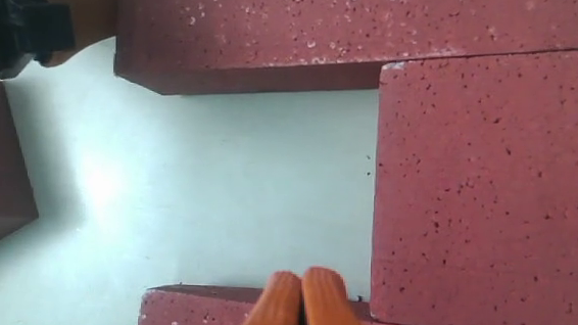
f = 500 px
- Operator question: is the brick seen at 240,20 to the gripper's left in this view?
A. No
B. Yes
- B.
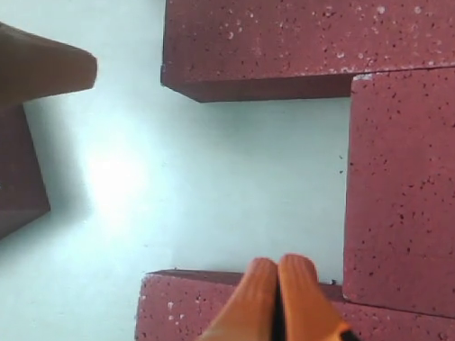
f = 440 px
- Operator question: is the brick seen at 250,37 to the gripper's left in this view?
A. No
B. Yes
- B.
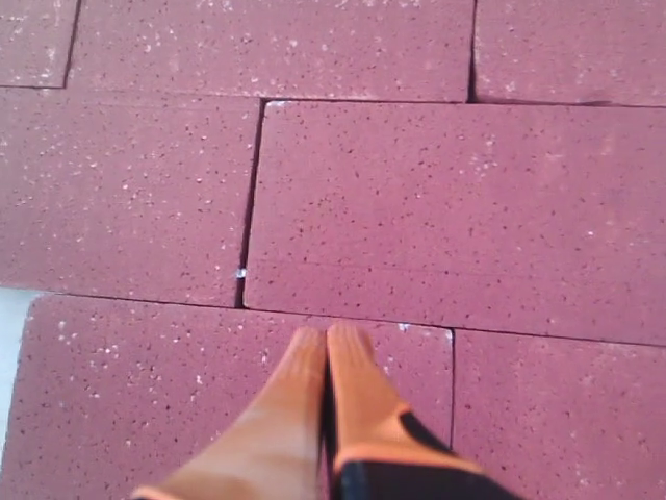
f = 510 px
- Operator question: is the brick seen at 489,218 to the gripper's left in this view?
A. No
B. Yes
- A.
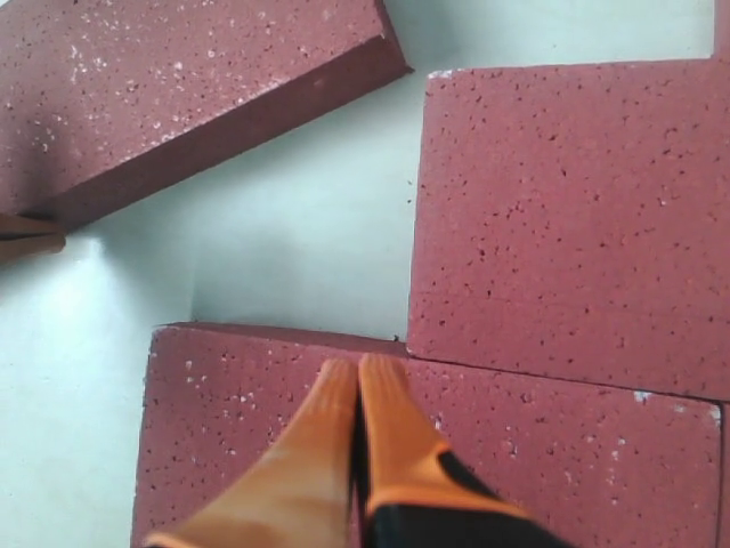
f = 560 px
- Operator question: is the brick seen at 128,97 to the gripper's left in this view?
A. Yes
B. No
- A.
